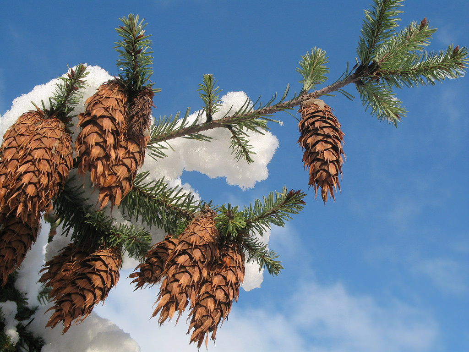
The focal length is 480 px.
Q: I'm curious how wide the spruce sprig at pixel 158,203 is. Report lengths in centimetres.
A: 3.7 centimetres
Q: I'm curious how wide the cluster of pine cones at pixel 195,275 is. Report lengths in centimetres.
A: 7.7 centimetres
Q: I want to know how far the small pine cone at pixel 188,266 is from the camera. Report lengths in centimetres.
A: Somewhere near 27.8 centimetres.
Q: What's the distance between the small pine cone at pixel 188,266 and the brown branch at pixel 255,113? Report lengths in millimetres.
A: That's roughly 135 millimetres.
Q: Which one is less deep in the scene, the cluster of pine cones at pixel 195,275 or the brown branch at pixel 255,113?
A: That would be the cluster of pine cones.
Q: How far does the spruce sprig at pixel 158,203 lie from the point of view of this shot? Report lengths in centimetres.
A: Roughly 35.2 centimetres.
